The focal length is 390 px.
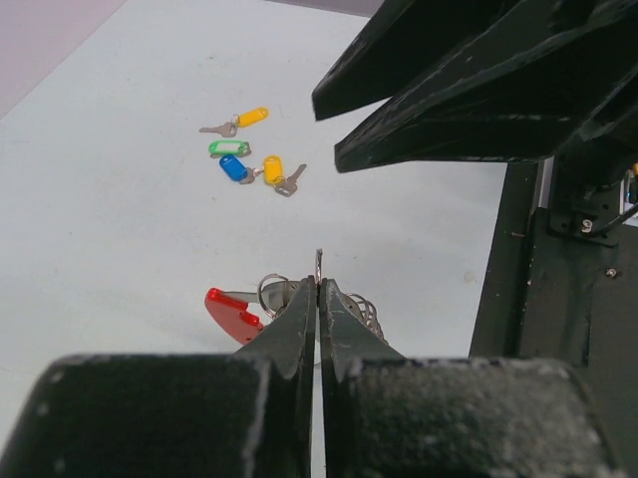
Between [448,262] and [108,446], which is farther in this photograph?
[448,262]

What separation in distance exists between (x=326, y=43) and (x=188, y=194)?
340 mm

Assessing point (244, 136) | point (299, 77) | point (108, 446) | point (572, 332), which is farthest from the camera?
point (299, 77)

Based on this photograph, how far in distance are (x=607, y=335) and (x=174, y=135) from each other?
55.6 centimetres

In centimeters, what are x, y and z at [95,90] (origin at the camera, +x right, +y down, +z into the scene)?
(-35.0, -23.4, 59.4)

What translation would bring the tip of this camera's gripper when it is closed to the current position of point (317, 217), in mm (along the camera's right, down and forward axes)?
(-4, -46, 305)

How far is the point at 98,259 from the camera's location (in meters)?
0.443

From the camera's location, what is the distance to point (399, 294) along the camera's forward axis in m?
0.403

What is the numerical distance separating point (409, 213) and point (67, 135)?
1.599ft

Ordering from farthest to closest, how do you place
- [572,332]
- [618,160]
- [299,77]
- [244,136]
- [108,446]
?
[299,77] > [244,136] > [618,160] > [572,332] > [108,446]

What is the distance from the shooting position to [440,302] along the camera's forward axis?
398mm

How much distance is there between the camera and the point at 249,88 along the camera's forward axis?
57.5cm

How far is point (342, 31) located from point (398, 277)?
443 millimetres

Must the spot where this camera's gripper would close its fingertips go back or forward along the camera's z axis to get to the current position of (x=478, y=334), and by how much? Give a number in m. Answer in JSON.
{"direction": "forward", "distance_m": 0.232}

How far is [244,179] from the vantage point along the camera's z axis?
48.6 cm

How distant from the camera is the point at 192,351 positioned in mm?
385

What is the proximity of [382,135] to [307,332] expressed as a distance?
0.070 m

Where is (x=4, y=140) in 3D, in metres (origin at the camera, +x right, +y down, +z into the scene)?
(-0.452, -0.144, 0.549)

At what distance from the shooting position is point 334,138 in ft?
1.687

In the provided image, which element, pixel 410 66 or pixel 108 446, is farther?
pixel 410 66

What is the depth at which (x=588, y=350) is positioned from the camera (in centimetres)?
36.2

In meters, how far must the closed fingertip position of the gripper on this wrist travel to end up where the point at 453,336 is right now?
0.275

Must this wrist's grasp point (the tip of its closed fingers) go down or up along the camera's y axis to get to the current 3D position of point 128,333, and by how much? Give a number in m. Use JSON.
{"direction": "down", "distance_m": 0.076}

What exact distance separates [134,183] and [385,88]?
43.6 centimetres

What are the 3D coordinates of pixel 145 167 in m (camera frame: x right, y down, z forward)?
(-0.233, -0.098, 0.509)

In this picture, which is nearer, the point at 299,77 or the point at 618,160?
the point at 618,160

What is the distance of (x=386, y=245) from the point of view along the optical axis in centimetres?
43.2
